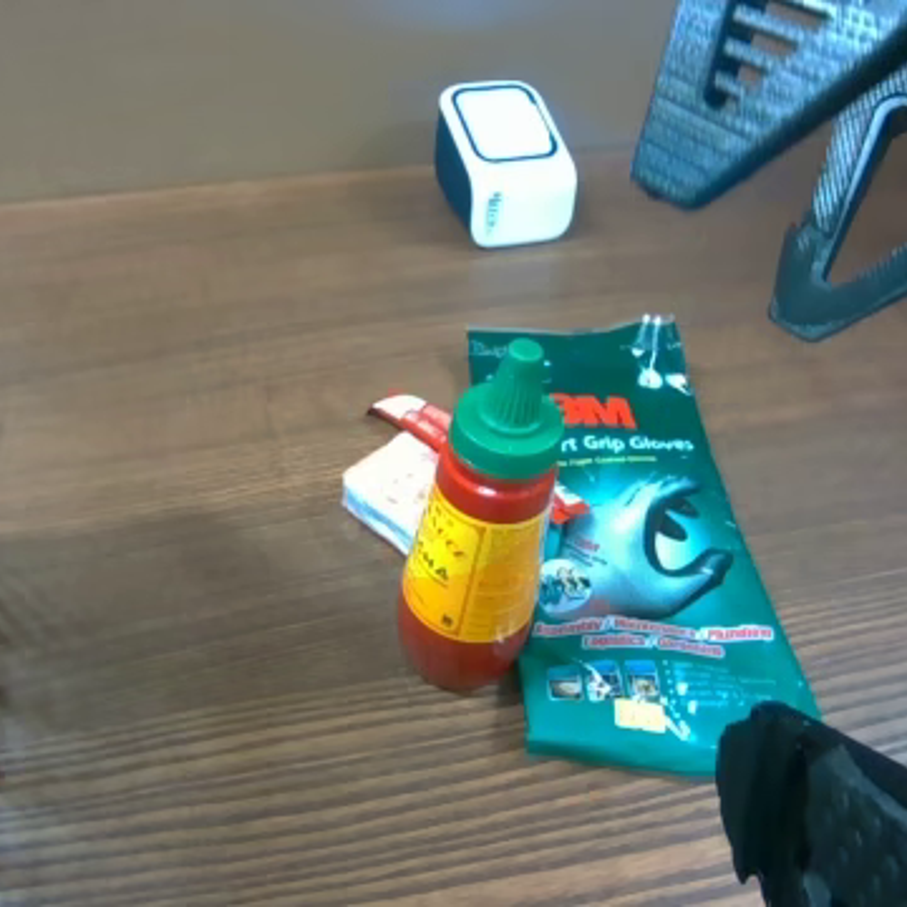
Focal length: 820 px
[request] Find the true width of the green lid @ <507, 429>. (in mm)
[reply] 36 millimetres or so.
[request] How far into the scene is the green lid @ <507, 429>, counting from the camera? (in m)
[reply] Roughly 0.288 metres.
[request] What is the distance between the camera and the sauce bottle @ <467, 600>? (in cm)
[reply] Roughly 33.4 centimetres from the viewpoint.
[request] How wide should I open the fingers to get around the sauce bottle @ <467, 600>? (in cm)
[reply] Somewhere near 4.4 centimetres.
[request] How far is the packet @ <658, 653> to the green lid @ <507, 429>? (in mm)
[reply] Straight line: 161 millimetres.
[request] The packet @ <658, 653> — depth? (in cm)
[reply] Estimated at 37.8 centimetres.
